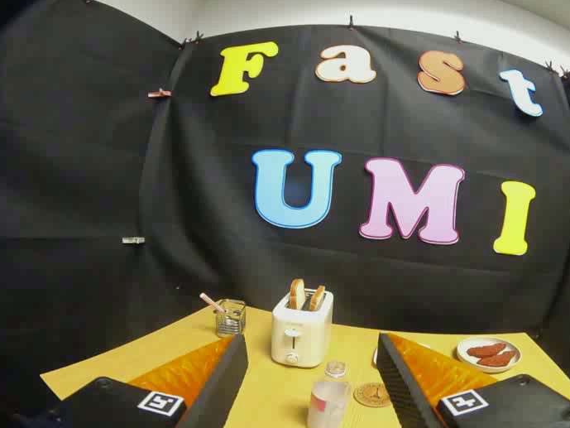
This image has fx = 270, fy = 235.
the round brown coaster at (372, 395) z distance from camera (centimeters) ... 40.7
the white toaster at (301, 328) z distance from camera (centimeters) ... 51.3
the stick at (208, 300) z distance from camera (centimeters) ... 67.7
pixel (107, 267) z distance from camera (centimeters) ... 85.9
